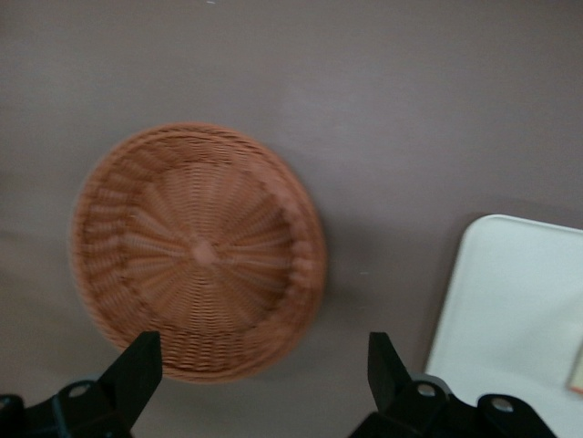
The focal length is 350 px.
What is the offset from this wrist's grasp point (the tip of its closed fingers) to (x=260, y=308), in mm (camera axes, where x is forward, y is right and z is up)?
(265, -29, -51)

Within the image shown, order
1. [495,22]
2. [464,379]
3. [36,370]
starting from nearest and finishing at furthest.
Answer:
1. [495,22]
2. [464,379]
3. [36,370]

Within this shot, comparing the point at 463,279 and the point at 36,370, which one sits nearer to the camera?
the point at 463,279

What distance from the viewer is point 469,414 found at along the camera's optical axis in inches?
3.90

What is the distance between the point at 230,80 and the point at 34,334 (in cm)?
44.4

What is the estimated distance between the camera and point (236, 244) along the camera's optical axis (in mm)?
422

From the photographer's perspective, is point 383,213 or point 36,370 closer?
point 383,213

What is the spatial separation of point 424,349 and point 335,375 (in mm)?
115

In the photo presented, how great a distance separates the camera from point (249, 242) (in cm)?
42.0

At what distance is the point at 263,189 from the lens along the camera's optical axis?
40.8 cm

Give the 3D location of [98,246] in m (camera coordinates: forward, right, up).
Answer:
(0.417, -0.232, -0.027)

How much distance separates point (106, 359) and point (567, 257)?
59.2 centimetres

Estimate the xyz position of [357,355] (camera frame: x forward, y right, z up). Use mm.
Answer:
(440, 79, -164)

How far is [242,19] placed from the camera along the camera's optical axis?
0.40 metres

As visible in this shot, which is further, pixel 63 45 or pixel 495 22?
pixel 63 45

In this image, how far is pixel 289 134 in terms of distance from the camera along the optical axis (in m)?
0.41

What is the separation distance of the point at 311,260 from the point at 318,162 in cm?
11.5

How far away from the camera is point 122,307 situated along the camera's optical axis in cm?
43.2

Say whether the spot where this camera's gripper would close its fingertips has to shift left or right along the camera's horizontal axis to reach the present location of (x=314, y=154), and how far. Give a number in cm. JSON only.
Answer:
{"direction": "right", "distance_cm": 3.6}

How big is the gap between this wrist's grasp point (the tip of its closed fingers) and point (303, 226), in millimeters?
220

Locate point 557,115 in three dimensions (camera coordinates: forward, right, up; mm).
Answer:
(373, 279, 115)

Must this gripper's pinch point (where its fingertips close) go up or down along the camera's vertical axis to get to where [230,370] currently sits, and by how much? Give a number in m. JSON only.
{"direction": "down", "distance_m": 0.116}

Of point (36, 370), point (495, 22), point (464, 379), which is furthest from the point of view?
point (36, 370)

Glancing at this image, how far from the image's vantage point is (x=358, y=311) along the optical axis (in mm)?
431

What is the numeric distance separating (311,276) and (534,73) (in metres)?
0.32

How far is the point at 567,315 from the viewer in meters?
0.40

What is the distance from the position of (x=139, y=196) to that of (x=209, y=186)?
0.09 metres
